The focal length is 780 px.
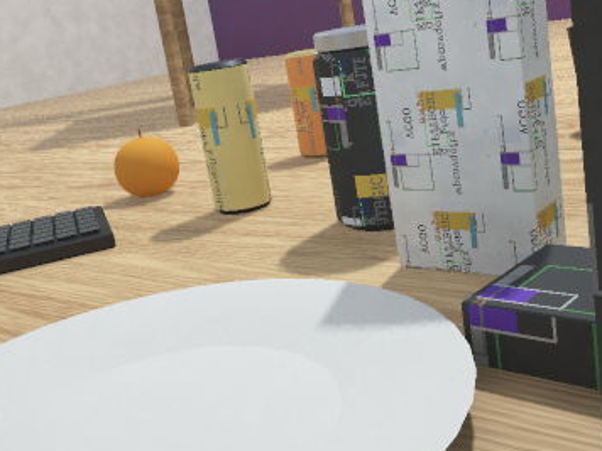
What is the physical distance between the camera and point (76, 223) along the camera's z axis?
0.705 m

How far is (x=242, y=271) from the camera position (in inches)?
21.09

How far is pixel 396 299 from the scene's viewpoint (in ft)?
1.272

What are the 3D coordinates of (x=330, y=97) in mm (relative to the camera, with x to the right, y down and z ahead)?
(21, -92, 557)

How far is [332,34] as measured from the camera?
0.542 m

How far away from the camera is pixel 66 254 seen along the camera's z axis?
643 mm

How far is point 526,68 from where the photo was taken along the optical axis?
0.405 meters

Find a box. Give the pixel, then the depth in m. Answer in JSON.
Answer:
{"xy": [467, 110], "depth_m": 0.427}

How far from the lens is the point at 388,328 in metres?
0.367

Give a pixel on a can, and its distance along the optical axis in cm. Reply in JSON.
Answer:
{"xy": [230, 135], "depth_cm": 67.6}

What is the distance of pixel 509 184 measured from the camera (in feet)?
1.393
